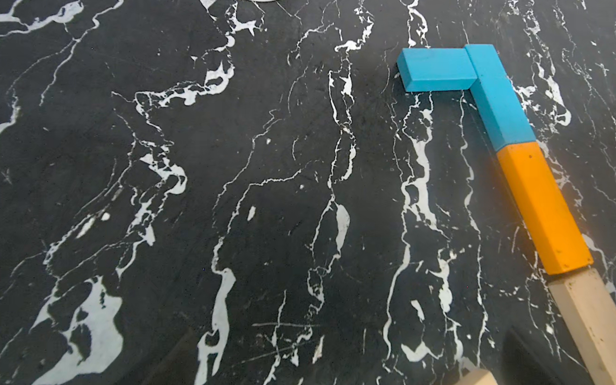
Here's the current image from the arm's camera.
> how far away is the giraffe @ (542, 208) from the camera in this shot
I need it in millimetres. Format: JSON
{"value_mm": 194}
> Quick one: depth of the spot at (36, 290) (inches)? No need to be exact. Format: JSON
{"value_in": 7}
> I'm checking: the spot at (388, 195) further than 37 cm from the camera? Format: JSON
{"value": false}
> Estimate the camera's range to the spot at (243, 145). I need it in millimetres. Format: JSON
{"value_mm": 205}
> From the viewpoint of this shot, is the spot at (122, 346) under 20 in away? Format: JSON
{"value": true}
